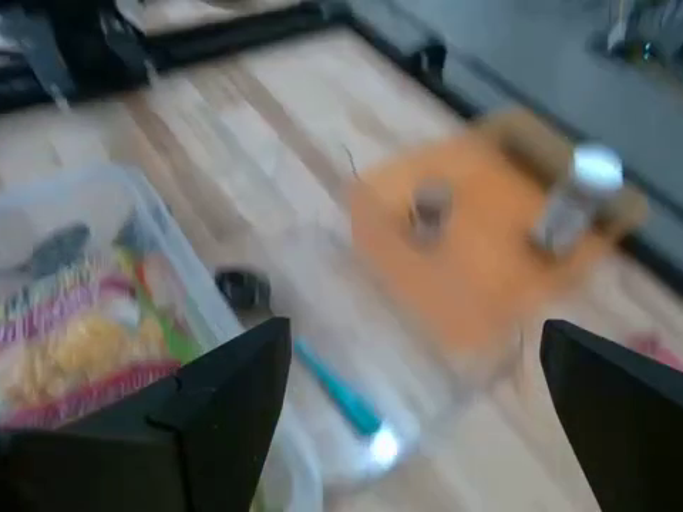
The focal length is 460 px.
<question>tcp to the white-capped bottle at (x=591, y=184) along the approach axis, how far</question>
<answer>approx. 314 mm</answer>
<question>If I wanted my jaws lined up with the white-capped bottle at (x=591, y=184), how far would I slide sideways?</question>
<answer>182 mm right</answer>
